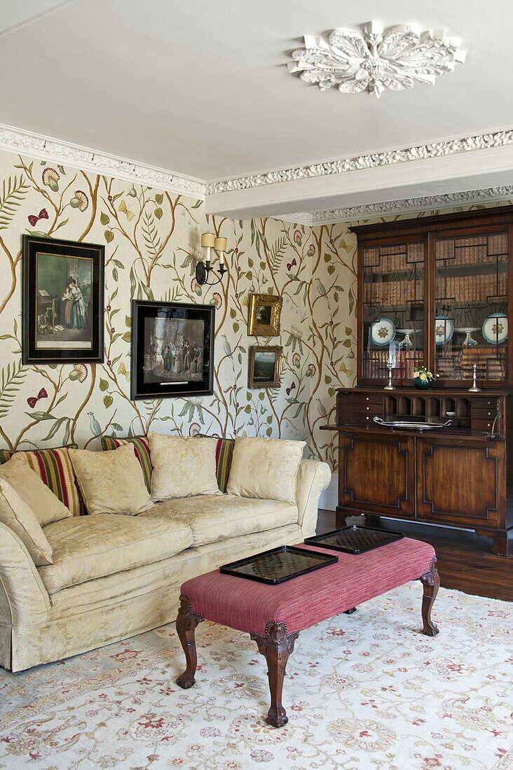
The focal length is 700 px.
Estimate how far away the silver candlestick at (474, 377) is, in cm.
563.5
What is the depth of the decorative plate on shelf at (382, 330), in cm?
619.1
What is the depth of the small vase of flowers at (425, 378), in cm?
579.7
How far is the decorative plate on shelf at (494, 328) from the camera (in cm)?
560.5
